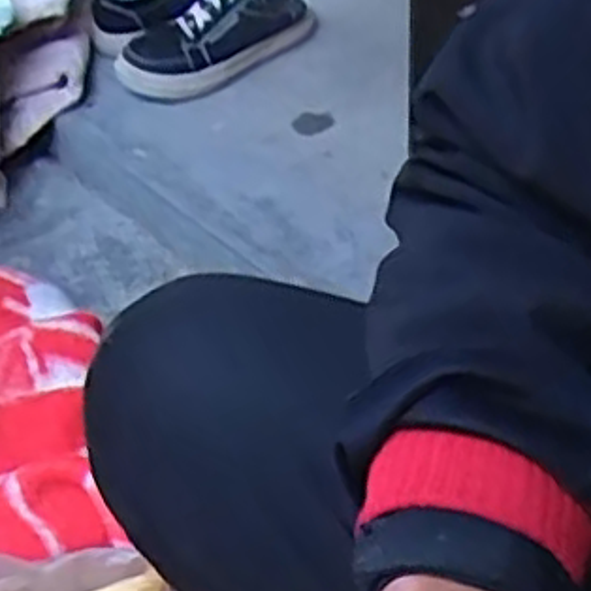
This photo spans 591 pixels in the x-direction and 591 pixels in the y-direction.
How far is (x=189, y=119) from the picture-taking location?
1.202 meters

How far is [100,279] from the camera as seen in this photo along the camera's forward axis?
3.808ft

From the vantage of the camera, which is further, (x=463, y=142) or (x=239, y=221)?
(x=239, y=221)

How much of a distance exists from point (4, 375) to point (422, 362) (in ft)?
1.694

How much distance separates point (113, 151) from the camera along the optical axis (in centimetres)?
119.2

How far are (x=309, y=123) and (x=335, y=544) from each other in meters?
0.754

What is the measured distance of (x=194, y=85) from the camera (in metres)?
1.220

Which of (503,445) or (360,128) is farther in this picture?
(360,128)

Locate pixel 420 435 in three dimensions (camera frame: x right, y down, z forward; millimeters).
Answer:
(38, 43, 316)

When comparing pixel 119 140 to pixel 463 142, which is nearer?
pixel 463 142

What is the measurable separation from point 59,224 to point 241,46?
29.4 centimetres

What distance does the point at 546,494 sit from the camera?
0.991 feet

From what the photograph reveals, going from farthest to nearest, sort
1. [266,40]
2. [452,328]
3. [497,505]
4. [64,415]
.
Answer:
[266,40]
[64,415]
[452,328]
[497,505]

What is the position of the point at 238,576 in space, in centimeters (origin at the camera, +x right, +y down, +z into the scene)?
(-2.8, 13.5, 49.8)

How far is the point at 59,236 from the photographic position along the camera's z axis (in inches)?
47.35

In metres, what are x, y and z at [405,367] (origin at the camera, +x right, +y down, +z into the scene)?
(0.034, 0.022, 0.321)

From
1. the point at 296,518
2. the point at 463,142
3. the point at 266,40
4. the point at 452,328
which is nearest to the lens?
the point at 452,328

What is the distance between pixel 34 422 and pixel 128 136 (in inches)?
19.71

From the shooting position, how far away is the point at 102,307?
1.150 meters

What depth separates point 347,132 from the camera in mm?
1167

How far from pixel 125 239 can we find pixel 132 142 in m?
0.110

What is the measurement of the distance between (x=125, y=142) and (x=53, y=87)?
0.119 metres

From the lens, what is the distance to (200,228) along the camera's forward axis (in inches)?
44.21
